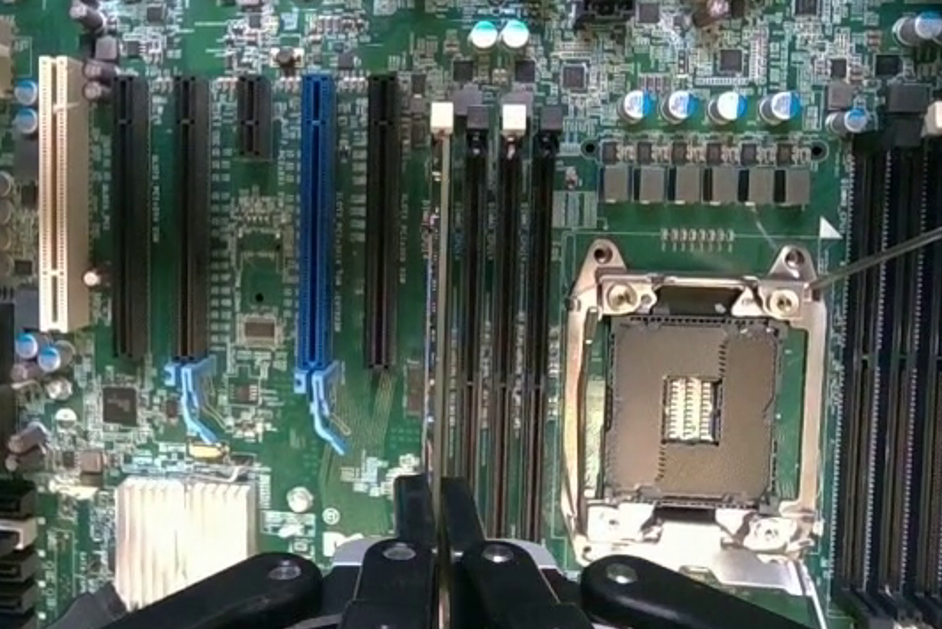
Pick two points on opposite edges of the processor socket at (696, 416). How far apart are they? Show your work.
Physical size ≈ 7.7 cm
Opposite edges: (564, 413), (821, 420)
Size in the image = √((821 − 564)² + (420 − 413)²) = 257 px
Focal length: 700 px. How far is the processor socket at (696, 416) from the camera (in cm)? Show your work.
Distance from the camera = focal length × physical size ÷ size in the image = 700 × 7.7 ÷ 257 = 21.0 cm
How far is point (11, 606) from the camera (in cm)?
23.2
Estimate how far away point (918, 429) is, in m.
0.207
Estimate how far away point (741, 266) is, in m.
0.211
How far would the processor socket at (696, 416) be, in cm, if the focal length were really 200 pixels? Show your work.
Distance from the camera = focal length × physical size ÷ size in the image = 200 × 7.7 ÷ 257 = 6.0 cm
